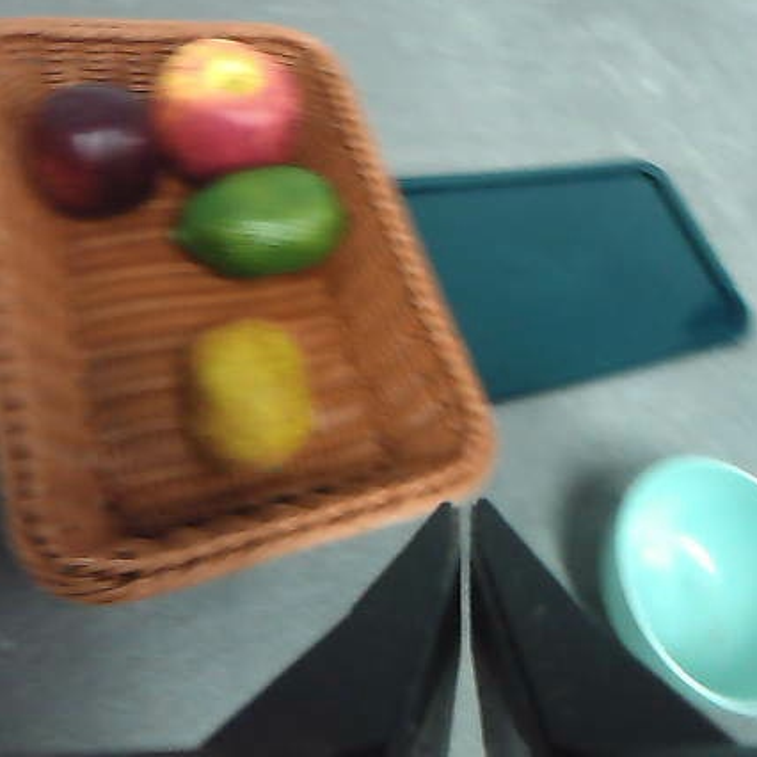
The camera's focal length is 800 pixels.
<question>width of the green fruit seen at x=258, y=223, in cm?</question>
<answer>5.2 cm.</answer>
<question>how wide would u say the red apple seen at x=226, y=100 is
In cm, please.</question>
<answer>7.1 cm.</answer>
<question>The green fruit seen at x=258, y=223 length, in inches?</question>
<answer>3.3 in.</answer>
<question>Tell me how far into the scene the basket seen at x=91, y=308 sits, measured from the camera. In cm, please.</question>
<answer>38.9 cm.</answer>
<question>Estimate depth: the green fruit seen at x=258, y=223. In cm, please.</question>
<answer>39.3 cm.</answer>
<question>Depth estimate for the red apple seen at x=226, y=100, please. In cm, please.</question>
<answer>40.0 cm.</answer>
